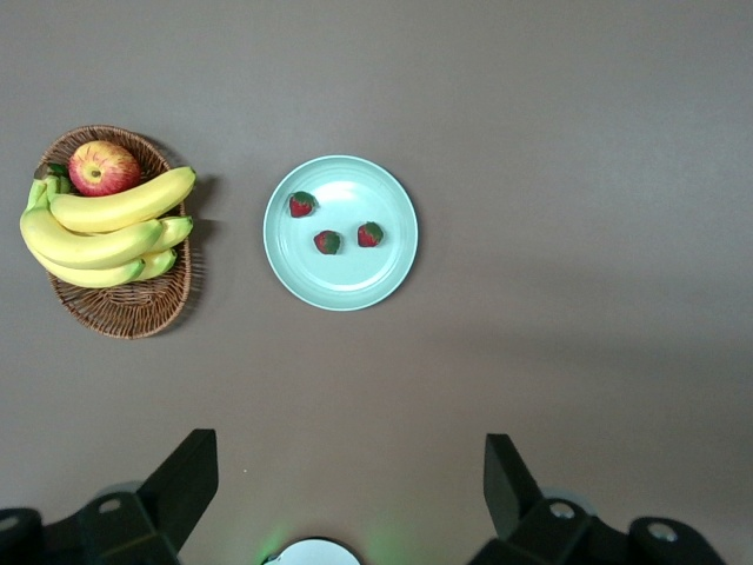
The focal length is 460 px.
* **fingers-to-red strawberry seen at 370,232 vertical offset, tool frame (cm; count down as positive):** -9.5
* **remaining fingertip advance to the red strawberry seen at 370,232 (cm):** 41.4
